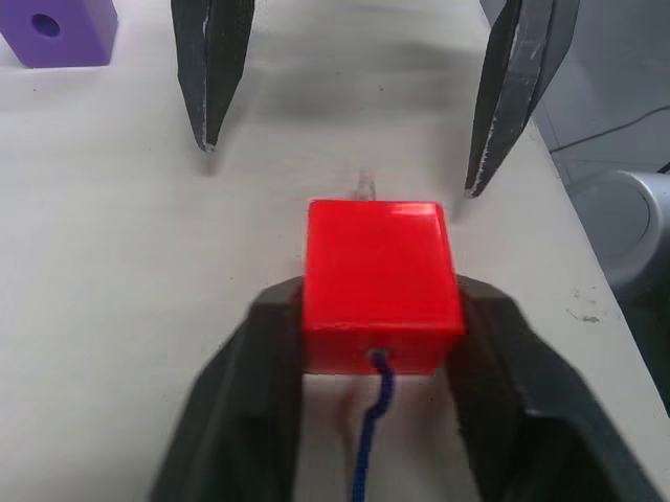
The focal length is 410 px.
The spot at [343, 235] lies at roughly 8.5 centimeters from the camera.
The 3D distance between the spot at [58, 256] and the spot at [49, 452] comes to 4.8 centimeters.
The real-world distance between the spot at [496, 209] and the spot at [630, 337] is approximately 4.7 centimeters.
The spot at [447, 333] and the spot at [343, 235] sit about 2.8 centimeters from each other.
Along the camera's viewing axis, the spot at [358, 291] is 7.8 centimeters out.
